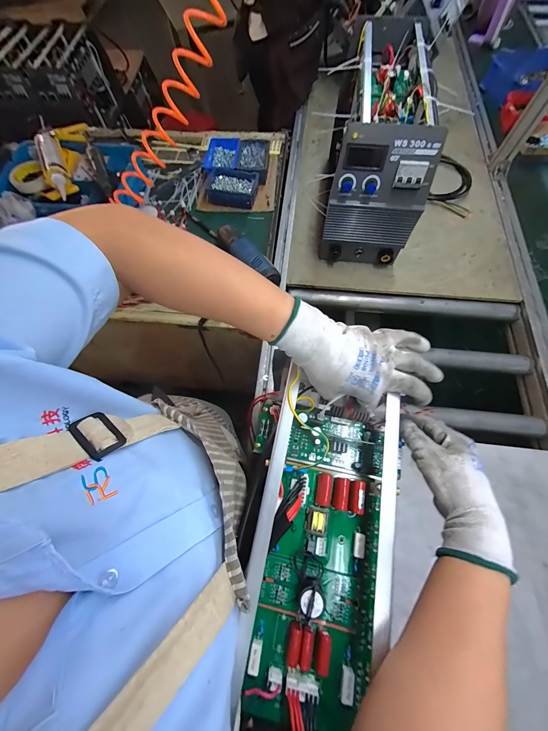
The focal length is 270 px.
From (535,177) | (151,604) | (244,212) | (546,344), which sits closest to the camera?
(151,604)

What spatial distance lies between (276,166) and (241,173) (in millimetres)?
167

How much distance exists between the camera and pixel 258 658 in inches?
9.94

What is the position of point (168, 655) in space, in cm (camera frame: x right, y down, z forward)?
(-6.4, 17.6, 16.4)

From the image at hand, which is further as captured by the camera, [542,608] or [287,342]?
[542,608]

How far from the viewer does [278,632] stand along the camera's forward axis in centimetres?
26.6

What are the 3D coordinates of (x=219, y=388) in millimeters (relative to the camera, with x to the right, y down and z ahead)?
(-226, 93, 1113)

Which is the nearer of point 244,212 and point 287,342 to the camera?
point 287,342

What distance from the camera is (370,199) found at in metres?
0.578

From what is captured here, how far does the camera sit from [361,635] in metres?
0.263

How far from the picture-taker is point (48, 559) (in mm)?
135

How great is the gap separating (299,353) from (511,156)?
1120 mm

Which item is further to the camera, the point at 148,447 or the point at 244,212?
the point at 244,212

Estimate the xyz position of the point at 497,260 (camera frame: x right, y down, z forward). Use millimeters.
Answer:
(610, -286, 741)

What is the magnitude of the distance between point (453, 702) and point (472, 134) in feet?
4.967

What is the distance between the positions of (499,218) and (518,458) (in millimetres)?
700

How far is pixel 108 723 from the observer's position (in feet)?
0.451

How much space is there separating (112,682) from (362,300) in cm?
75.6

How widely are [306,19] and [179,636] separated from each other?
5.277ft

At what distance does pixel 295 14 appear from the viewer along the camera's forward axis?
941 millimetres

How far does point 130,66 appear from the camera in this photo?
1.884 metres

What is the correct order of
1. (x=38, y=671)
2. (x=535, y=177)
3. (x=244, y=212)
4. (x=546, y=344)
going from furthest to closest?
1. (x=535, y=177)
2. (x=244, y=212)
3. (x=546, y=344)
4. (x=38, y=671)

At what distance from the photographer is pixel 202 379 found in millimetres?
1044
